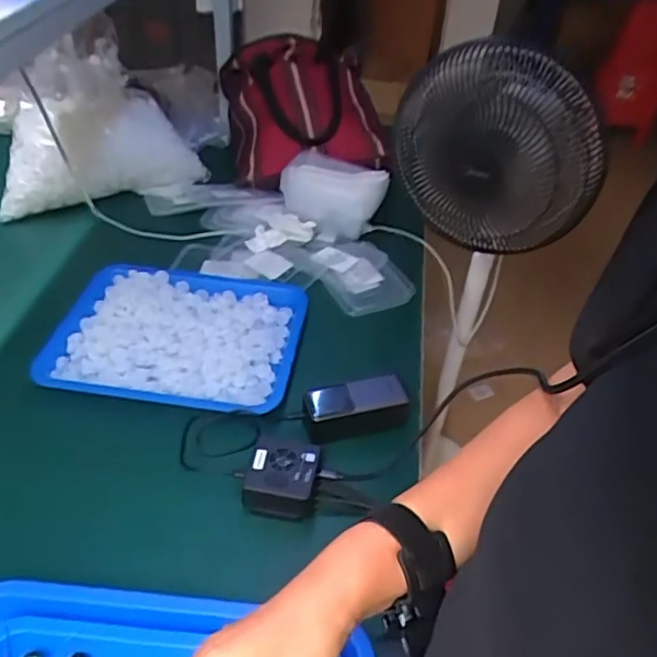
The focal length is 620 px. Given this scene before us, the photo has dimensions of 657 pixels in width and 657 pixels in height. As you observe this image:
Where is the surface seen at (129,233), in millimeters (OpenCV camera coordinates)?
(-312, -149, 967)

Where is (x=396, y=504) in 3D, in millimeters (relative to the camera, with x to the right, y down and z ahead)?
(45, 115, 402)

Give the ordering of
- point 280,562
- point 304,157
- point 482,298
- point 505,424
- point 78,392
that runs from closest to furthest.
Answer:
point 505,424
point 280,562
point 78,392
point 304,157
point 482,298

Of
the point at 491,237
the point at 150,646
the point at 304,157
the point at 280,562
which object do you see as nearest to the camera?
the point at 150,646

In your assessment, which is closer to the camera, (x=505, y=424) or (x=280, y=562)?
(x=505, y=424)

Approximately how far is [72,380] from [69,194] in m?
0.353

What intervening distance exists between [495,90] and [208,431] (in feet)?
1.918

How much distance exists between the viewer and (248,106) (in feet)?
3.621

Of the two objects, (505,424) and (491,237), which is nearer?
(505,424)

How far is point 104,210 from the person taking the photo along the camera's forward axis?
3.102 ft

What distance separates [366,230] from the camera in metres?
1.063

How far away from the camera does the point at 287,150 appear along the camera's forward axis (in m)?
1.046

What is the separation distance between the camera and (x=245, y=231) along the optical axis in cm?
102.6

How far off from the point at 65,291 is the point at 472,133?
627 mm

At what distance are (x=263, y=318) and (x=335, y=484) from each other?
0.289 m

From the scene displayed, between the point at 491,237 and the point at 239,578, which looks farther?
the point at 491,237

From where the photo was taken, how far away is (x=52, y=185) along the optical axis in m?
0.958

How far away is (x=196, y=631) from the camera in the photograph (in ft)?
1.853

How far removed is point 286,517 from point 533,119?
63.1 centimetres

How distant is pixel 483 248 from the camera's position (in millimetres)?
922

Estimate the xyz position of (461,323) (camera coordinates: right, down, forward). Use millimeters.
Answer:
(248, -9, 1147)

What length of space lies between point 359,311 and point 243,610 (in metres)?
0.489

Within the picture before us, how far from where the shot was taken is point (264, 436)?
0.762m
